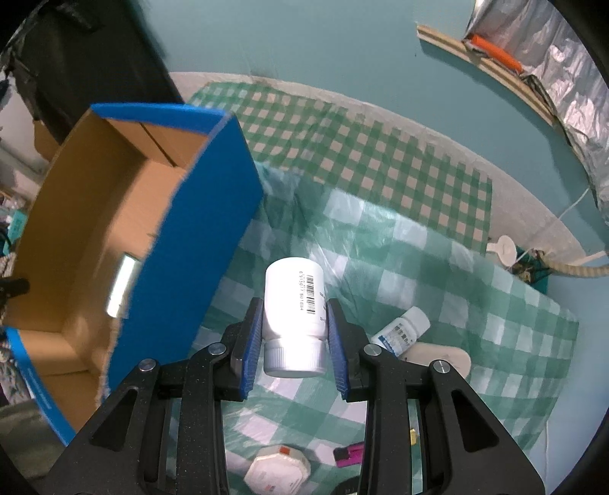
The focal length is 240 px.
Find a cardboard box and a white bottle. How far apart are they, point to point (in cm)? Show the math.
Cardboard box: pixel (161, 184), depth ≈ 24.0 cm
White bottle: pixel (295, 327), depth ≈ 9.7 cm
Offset in the image plane ≈ 19.1 cm
Depth offset = 24.0 − 9.7 = 14.3 cm
Straight-line distance = √(offset in the image plane² + depth offset²) = √(19.1² + 14.3²) = 23.9 cm
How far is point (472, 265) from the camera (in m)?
0.190
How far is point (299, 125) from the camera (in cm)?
64.8
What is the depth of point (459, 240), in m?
0.526
